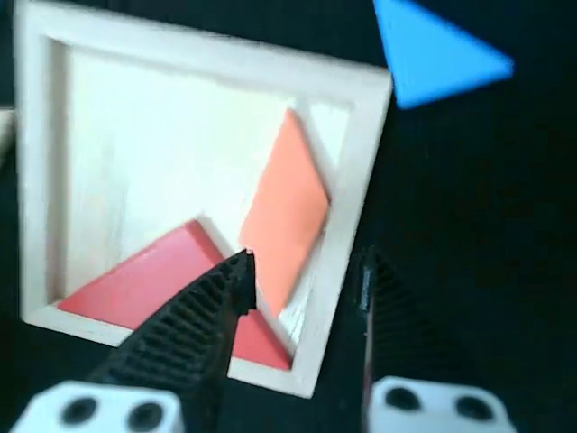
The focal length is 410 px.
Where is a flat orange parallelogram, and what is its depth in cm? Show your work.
Position in the image: (286, 202)
Edges: (251, 201), (322, 228)
Size in the image = √((322 − 251)² + (228 − 201)²) = 76 px
Physical size ≈ 2.8 cm
Depth = focal length × physical size ÷ size in the image = 410 × 2.8 ÷ 76 = 15.1 cm
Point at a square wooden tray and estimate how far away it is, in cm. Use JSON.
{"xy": [362, 180], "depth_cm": 14.0}
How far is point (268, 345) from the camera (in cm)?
15.8
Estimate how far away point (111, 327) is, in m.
0.164
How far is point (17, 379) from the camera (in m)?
0.182
